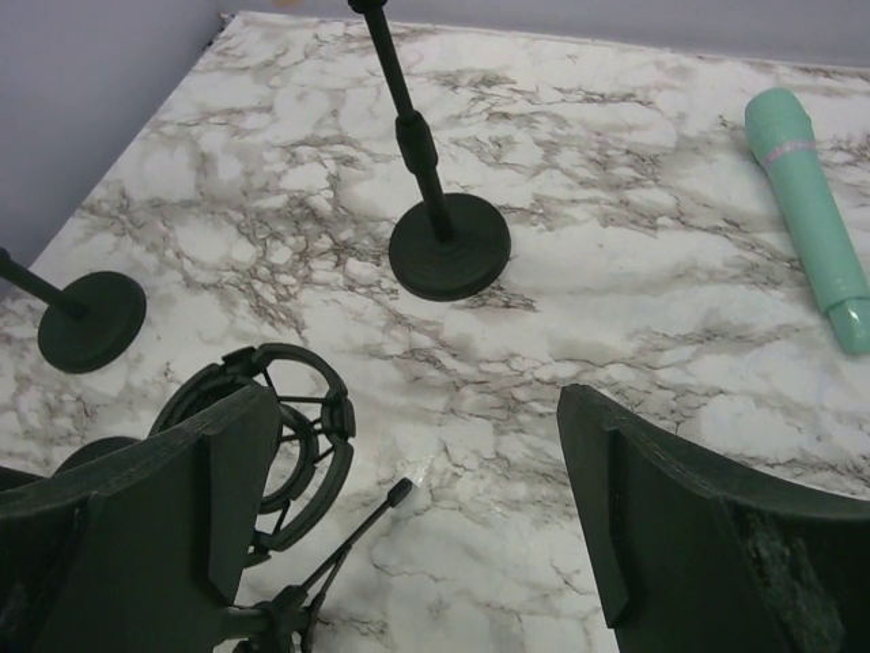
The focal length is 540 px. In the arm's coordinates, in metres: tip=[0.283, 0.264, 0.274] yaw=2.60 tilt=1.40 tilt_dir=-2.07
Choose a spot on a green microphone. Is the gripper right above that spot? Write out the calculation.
Green microphone: at (778, 121)
Going straight down, the gripper lands at: (506, 539)
Error right in the picture ≈ 0.250 m
Error up in the picture ≈ 0.303 m
Picture right, in the arm's axes = (cos(yaw), sin(yaw)) = (cos(2.60), sin(2.60)) = (-0.857, 0.516)
Picture up, in the arm's axes = (-sin(yaw), cos(yaw)) = (-0.516, -0.857)
Move = error right · picture right + error up · picture up = 0.250 · (-0.857, 0.516) + 0.303 · (-0.516, -0.857) = (-0.371, -0.131) m
New position = tip + move = (0.283, 0.264) + (-0.371, -0.131) = (-0.088, 0.133) m
Length of the move = √((-0.371)² + (-0.131)²) = 0.393 m
Lined up (within 0.02 m)? 0.393 ≥ 0.02, so no
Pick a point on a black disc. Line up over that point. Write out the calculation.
Black disc: at (451, 271)
Going straight down, the gripper lands at: (506, 539)
Error right in the picture ≈ -0.028 m
Error up in the picture ≈ 0.214 m
Picture right, in the arm's axes = (cos(yaw), sin(yaw)) = (cos(2.60), sin(2.60)) = (-0.857, 0.516)
Picture up, in the arm's axes = (-sin(yaw), cos(yaw)) = (-0.516, -0.857)
Move = error right · picture right + error up · picture up = -0.028 · (-0.857, 0.516) + 0.214 · (-0.516, -0.857) = (-0.086, -0.198) m
New position = tip + move = (0.283, 0.264) + (-0.086, -0.198) = (0.197, 0.066) m
Length of the move = √((-0.086)² + (-0.198)²) = 0.216 m
Lined up before moving (within 0.02 m)? 0.216 ≥ 0.02, so no
